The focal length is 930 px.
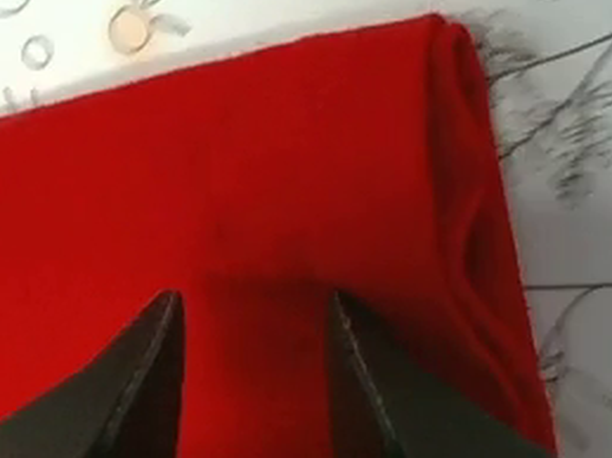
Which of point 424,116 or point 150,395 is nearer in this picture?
point 150,395

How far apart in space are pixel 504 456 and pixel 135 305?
10.0 cm

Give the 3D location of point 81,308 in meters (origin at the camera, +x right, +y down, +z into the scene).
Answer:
(-0.043, 0.015, 0.176)

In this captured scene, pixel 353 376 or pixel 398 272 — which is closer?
pixel 353 376

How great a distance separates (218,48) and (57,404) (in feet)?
0.246

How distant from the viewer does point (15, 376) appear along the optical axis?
0.616ft

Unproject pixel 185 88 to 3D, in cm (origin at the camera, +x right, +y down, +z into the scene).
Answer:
(-2.0, -2.4, 15.5)

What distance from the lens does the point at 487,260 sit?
0.137 meters

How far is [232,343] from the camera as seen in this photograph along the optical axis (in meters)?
0.163

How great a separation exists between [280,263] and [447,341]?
1.21 inches

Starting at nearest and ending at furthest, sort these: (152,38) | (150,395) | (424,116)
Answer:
(150,395) → (424,116) → (152,38)

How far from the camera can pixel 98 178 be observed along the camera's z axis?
0.549 ft

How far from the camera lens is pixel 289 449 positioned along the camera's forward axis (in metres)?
0.163

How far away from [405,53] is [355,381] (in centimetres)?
4.9

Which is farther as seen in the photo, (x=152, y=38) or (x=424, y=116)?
(x=152, y=38)

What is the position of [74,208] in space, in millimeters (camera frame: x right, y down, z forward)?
(-43, -4, 171)

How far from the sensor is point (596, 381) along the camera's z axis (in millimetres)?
138

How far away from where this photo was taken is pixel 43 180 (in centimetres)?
17.3

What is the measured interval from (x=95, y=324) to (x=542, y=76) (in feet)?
0.310

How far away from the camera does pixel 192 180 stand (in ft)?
0.517

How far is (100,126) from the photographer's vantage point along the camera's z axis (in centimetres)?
16.5

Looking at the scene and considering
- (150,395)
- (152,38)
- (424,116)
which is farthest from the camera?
(152,38)

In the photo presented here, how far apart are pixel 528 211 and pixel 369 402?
1.98 inches
